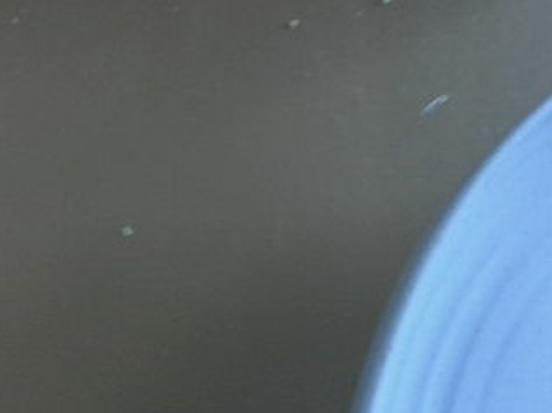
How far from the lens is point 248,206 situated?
23.3 cm

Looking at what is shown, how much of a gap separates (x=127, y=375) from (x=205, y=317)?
0.03m

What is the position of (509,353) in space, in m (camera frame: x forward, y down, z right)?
(0.187, 0.033, 0.053)

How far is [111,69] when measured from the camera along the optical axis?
8.84 inches

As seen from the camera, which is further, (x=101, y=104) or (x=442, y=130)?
(x=442, y=130)

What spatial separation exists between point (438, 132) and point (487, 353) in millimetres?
82

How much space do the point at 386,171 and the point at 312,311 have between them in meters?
0.05

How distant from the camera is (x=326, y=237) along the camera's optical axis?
0.782ft

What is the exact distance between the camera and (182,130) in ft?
0.75

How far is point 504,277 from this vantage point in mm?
184

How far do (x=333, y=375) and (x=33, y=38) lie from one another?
0.421 ft

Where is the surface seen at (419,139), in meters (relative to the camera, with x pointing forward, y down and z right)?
(0.243, -0.021, 0.044)

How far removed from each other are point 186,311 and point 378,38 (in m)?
0.10

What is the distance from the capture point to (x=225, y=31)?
230 mm

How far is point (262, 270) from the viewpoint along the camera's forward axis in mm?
235

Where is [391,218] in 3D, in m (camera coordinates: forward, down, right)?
(0.242, 0.004, 0.035)

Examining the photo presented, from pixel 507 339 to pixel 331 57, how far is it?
0.319 feet

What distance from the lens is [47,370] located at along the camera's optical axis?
22.4cm

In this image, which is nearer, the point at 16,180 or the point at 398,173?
the point at 16,180

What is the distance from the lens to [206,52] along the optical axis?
0.23 m
